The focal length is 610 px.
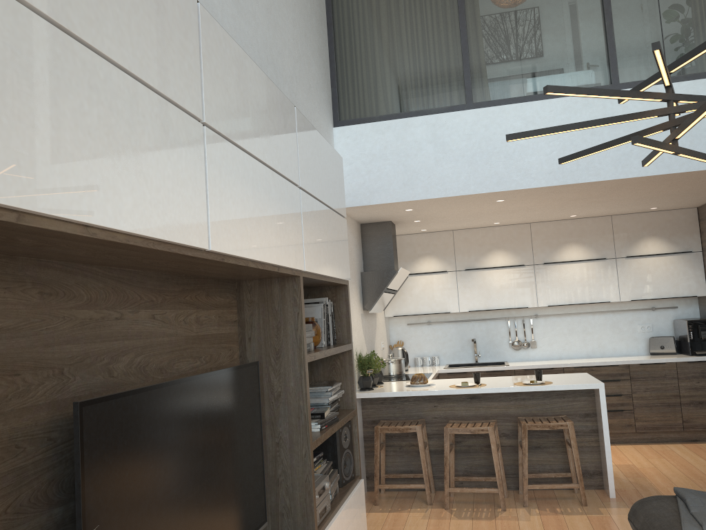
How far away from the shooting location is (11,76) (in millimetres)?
1079

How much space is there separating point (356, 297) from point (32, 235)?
14.6 feet

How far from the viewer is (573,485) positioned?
4.46 m

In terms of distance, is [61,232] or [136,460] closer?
[61,232]

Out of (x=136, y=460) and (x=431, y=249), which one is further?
(x=431, y=249)

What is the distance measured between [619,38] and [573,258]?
2578 mm

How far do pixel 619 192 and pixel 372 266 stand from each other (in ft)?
7.67

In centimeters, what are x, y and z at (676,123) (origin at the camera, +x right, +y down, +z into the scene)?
(118, -52, 223)

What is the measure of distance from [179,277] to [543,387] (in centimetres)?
335

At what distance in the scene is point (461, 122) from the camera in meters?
5.01

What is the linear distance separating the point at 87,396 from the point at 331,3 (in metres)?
4.52

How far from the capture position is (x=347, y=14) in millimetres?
5337

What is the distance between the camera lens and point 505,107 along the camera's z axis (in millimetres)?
4950

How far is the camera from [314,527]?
2.69 metres

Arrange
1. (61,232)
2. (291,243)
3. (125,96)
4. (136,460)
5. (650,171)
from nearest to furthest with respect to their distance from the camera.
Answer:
(61,232) < (125,96) < (136,460) < (291,243) < (650,171)

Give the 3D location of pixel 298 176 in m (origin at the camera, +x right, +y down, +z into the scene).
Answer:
(-0.25, -0.41, 2.81)

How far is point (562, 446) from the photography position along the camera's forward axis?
4885 mm

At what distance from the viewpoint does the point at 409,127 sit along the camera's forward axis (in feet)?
16.7

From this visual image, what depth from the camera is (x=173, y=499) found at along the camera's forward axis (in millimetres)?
1877

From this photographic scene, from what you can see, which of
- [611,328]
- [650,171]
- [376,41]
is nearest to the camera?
[650,171]

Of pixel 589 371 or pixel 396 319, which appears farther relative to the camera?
pixel 396 319

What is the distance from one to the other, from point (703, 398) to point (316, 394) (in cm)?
465

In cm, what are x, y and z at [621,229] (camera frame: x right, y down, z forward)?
(292, -39, 666)
